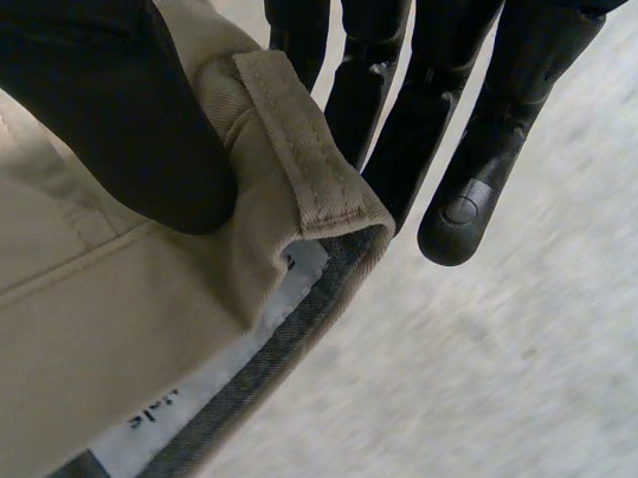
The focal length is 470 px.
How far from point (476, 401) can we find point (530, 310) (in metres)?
0.141

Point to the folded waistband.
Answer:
(298, 161)

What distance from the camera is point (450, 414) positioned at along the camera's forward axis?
0.603m

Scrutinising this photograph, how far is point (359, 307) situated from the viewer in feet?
2.112

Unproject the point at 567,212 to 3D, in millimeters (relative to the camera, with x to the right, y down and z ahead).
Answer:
(338, -36, 642)

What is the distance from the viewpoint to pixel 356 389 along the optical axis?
62.0 centimetres

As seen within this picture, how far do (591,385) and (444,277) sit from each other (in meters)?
0.227

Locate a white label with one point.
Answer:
(205, 386)

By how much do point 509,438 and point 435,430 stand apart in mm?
94

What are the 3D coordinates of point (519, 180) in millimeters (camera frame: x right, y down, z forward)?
(277, -81, 654)

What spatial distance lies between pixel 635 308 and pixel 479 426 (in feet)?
0.834

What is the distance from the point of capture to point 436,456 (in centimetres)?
59.3

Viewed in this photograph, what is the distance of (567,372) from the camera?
23.73 inches

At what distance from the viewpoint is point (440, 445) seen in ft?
1.954

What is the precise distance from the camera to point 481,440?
1.948ft

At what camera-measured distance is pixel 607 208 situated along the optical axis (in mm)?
638
